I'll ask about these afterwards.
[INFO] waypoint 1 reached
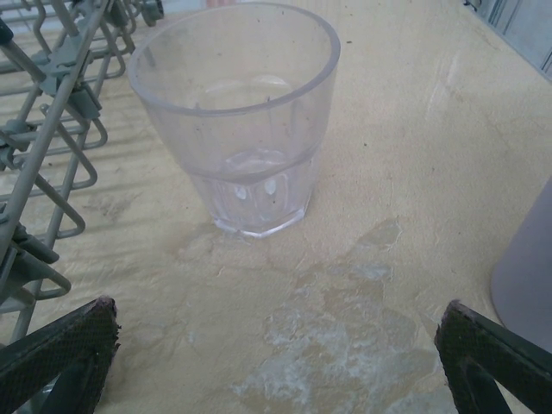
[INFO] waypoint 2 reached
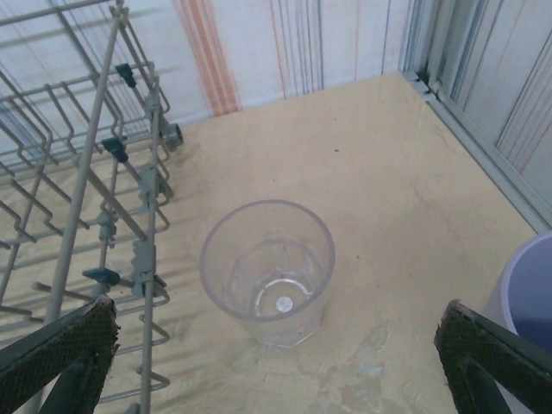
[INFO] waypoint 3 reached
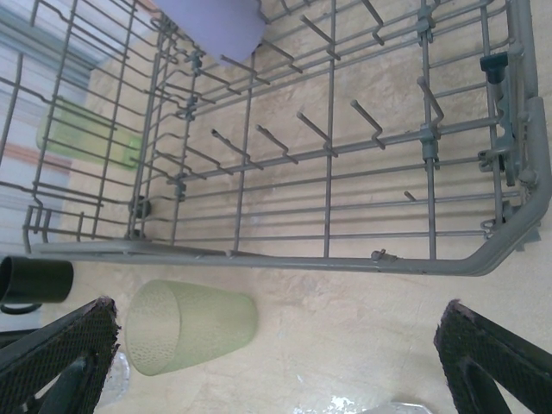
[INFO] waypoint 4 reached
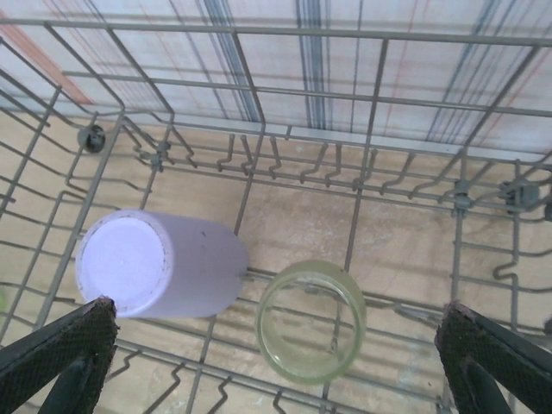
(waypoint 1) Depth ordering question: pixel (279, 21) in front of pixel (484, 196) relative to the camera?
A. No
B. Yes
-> B
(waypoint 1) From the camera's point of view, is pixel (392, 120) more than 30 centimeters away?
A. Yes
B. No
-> B
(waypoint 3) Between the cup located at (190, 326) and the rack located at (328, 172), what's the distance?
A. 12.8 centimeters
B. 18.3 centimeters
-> B
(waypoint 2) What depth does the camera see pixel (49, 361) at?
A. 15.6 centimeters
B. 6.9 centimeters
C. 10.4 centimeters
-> B
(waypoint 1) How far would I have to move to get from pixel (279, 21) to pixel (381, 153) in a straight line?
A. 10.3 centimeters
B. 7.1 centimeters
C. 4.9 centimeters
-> A
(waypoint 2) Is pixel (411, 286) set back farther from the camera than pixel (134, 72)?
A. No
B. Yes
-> A
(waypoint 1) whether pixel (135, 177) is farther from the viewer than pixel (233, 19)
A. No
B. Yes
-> B
